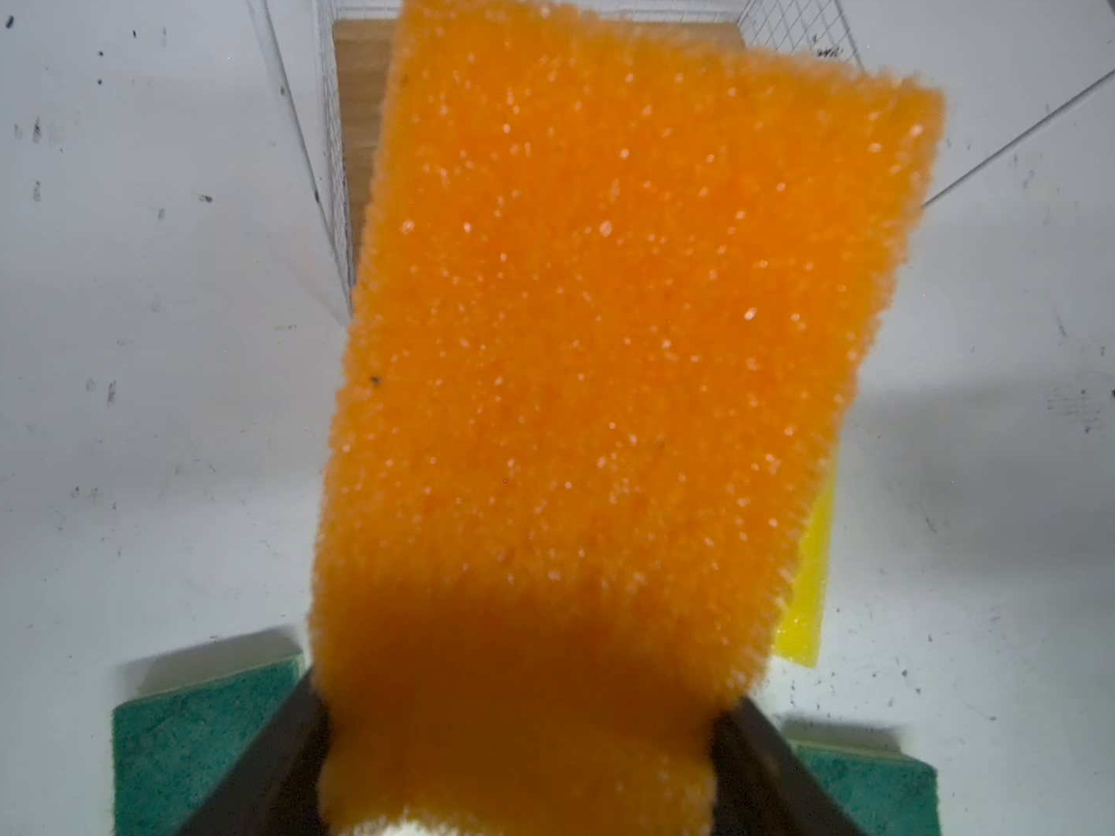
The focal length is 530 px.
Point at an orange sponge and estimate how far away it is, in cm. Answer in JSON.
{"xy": [647, 205], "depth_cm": 6.1}
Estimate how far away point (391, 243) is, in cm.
6.4
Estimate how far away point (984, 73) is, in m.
0.442
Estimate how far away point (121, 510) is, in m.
0.247
